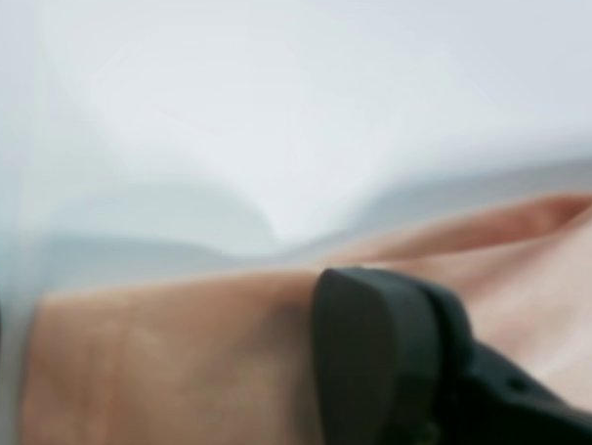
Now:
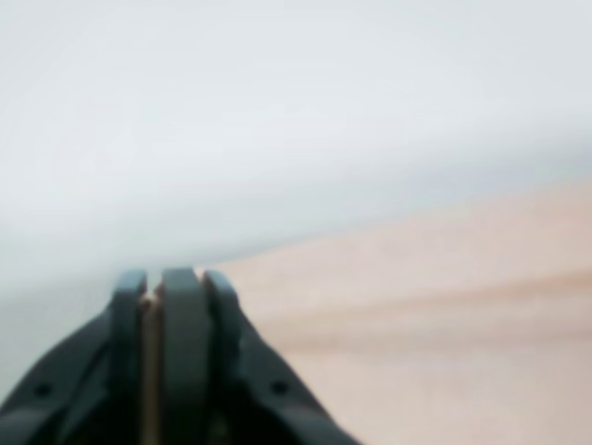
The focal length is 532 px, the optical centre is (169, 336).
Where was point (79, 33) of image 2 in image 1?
out of view
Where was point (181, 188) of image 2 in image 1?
[273, 40]
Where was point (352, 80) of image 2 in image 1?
out of view
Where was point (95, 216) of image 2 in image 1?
[124, 60]
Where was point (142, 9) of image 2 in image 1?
out of view
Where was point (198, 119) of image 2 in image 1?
out of view
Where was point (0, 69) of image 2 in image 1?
out of view
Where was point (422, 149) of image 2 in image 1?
out of view
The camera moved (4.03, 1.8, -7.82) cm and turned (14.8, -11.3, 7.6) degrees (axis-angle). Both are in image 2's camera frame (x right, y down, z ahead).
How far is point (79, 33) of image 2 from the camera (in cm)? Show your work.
In image 1: out of view, so can't triangulate
Depth ≈ 23.5 cm
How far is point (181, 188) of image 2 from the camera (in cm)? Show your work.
In image 1: (273, 40)
Lens distortion: small
Corrected for the turn = (273, 40) rotated by (-14.8, 11.3, -7.6) degrees = (340, 174)
Shift in x = 340 - 181 = 159 px
Pixels from centre = 340 - 169 = 171 px
Depth = (focal length · move right - pixels from centre · move ahead) / shift = (532 · 4.03 - 171 · (-7.82)) / 159 = (2143.96 - (-1337.22)) / 159 = 3481.18 / 159 = 21.9 cm
